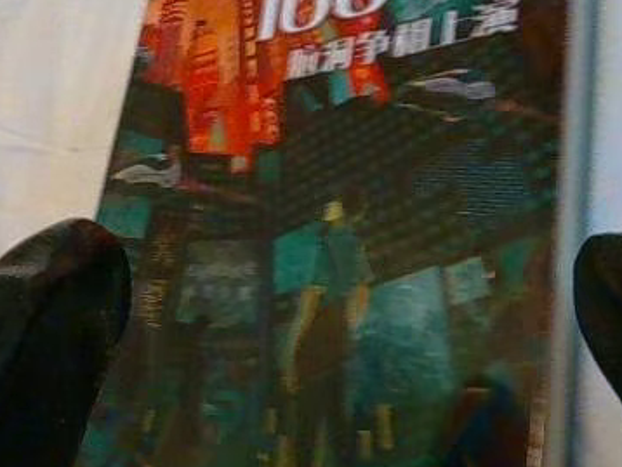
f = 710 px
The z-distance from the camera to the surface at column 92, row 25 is 11.4 in.
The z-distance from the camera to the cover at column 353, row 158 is 6.9 in.
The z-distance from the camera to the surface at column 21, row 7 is 13.3 in.
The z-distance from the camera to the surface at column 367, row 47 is 7.1 in.
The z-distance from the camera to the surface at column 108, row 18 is 11.2 in.
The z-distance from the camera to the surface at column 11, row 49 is 12.9 in.
